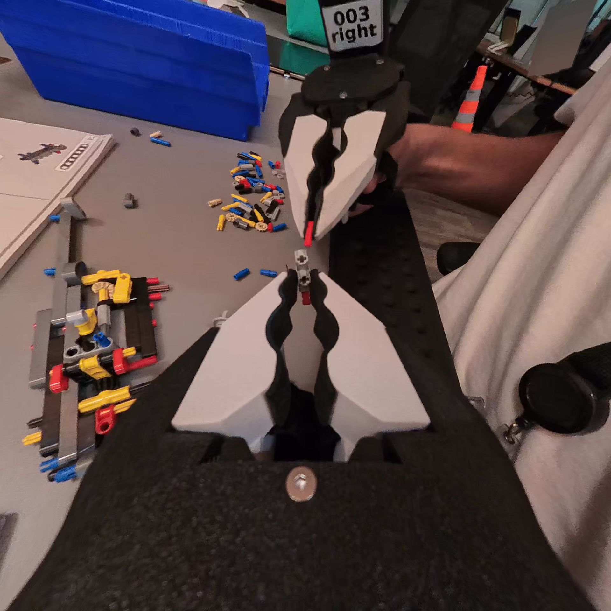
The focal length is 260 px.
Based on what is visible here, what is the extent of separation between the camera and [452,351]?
212 mm

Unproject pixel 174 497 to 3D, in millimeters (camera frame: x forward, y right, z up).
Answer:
(48, -24, -36)

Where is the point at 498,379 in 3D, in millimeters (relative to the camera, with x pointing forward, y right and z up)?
(167, 126, -48)

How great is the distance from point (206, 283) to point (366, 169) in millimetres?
152

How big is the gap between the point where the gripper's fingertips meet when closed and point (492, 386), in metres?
0.143

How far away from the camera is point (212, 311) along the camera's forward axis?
0.205 meters

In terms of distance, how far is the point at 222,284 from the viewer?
222mm

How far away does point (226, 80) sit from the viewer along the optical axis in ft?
1.042

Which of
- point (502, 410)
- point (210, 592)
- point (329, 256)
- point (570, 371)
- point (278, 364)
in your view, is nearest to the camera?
point (210, 592)

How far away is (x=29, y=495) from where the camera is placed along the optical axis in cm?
12.4

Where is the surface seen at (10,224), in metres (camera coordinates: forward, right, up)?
(0.207, -0.238, 0.065)

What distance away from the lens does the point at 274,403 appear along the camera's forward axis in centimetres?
7.0

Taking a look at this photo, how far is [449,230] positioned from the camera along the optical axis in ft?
5.642

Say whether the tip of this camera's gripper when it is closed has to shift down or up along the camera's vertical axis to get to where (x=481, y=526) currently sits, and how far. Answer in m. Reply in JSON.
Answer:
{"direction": "down", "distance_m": 0.053}

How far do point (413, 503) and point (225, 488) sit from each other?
35 mm

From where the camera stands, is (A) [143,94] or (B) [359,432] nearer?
(B) [359,432]

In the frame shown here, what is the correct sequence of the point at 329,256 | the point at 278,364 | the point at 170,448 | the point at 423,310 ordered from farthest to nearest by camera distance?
the point at 329,256, the point at 423,310, the point at 278,364, the point at 170,448

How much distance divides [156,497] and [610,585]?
7.12 inches

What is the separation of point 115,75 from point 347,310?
0.434 metres

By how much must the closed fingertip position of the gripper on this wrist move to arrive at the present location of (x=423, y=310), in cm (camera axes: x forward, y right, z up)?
(7.2, 10.3, -1.9)

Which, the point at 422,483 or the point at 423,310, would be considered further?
the point at 423,310

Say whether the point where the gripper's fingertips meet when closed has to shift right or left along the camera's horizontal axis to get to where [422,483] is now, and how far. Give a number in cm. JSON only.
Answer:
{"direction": "right", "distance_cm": 2.3}

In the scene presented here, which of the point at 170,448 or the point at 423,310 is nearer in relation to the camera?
the point at 170,448

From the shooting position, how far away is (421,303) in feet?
0.753

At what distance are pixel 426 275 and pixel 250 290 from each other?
0.173 m

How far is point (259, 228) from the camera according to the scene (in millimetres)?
270

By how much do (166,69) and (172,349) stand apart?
34.9cm
